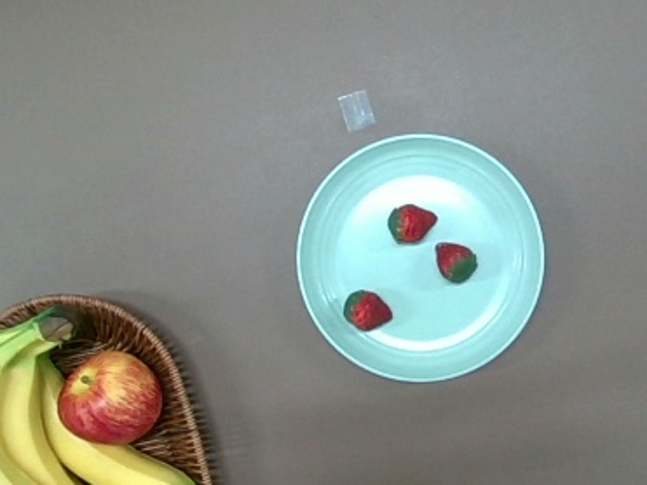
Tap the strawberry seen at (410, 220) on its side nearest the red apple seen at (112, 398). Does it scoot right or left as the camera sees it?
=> right
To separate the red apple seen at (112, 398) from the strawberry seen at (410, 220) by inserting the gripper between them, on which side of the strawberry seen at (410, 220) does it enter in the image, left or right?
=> left
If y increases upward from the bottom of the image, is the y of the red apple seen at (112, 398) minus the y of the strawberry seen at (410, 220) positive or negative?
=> negative
